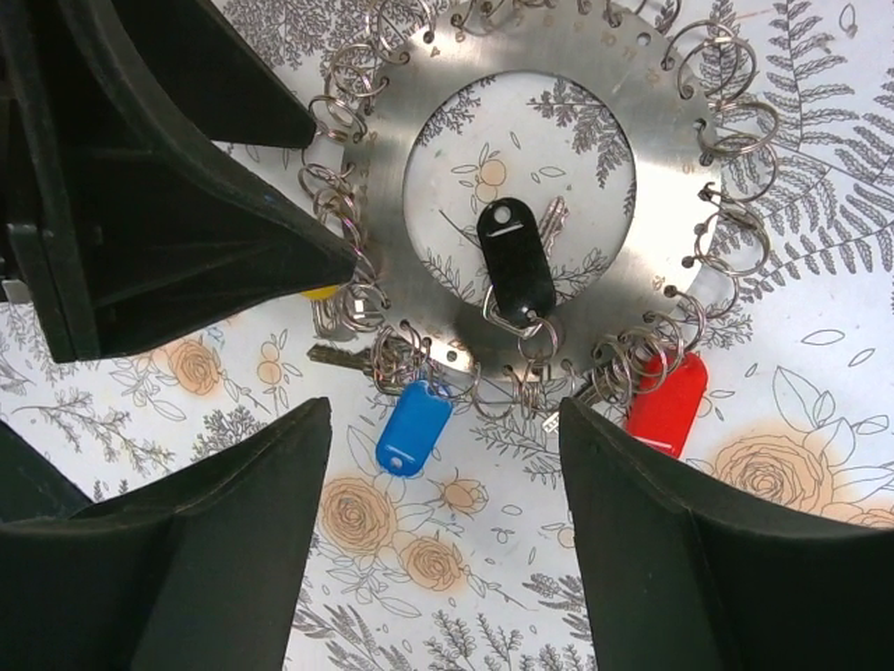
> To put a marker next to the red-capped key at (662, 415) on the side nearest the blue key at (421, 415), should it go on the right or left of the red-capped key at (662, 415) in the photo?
Left.
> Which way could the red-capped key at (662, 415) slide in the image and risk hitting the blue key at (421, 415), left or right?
Left.
